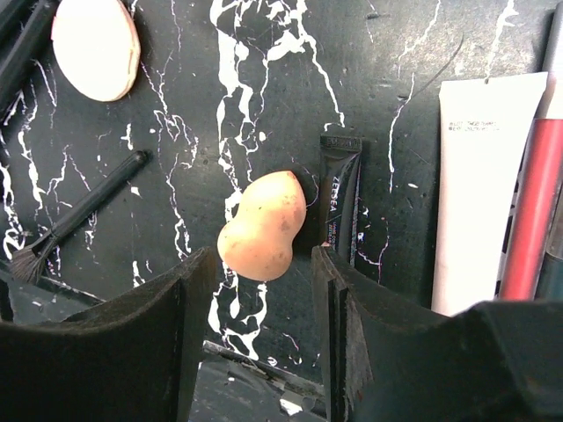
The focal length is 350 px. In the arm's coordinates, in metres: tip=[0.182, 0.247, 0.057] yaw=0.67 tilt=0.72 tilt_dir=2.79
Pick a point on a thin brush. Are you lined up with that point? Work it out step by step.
Thin brush: pixel (28, 261)
Where the gripper would land if lowered vertically: (277, 241)
Error right in the picture ≈ -0.222 m
Error up in the picture ≈ -0.058 m
Picture right, in the arm's axes = (cos(yaw), sin(yaw)) = (cos(0.67), sin(0.67)) = (0.784, 0.621)
Picture up, in the arm's axes = (-sin(yaw), cos(yaw)) = (-0.621, 0.784)
Move = error right × picture right + error up × picture up = -0.222 × (0.784, 0.621) + (-0.058) × (-0.621, 0.784) = (-0.138, -0.183) m
Target = tip + move = (0.182, 0.247) + (-0.138, -0.183) = (0.044, 0.064) m
Distance to move = √((-0.138)² + (-0.183)²) = 0.229 m
Lined up (within 0.02 m)? 0.229 ≥ 0.02, so no
